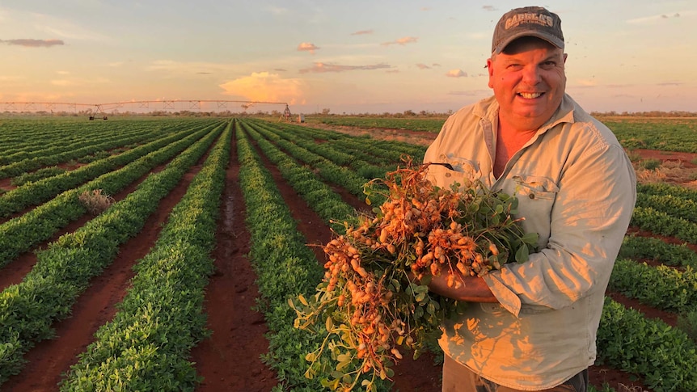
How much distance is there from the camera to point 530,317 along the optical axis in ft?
6.10

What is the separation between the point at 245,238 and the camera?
946 centimetres

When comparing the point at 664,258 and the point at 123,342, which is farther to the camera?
the point at 664,258

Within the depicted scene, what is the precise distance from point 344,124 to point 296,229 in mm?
63053

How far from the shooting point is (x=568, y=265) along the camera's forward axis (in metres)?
1.61

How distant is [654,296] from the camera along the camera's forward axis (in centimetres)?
605

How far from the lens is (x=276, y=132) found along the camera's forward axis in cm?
4553

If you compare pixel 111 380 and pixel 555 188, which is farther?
pixel 111 380

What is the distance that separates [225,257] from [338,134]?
3243cm

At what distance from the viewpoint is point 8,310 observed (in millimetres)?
5254

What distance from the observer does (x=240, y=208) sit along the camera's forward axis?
12.2 metres

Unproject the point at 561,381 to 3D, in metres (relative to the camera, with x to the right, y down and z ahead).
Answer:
(1.05, 0.92, 1.88)

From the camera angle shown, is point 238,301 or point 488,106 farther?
point 238,301

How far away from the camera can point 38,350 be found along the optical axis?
5.07 m

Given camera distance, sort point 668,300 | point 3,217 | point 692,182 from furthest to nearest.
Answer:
point 692,182 > point 3,217 > point 668,300

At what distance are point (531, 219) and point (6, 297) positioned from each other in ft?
22.7

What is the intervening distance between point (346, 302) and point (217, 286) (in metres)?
5.72

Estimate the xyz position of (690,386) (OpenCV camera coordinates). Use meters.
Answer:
(3.69, 2.06, 4.12)

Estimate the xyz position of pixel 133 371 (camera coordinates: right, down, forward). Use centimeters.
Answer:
(-224, 183, 397)

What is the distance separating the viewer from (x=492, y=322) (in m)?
1.98

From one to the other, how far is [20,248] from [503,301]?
1005 cm

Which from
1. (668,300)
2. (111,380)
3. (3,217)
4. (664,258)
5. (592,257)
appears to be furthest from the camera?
(3,217)

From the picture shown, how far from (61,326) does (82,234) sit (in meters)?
3.02
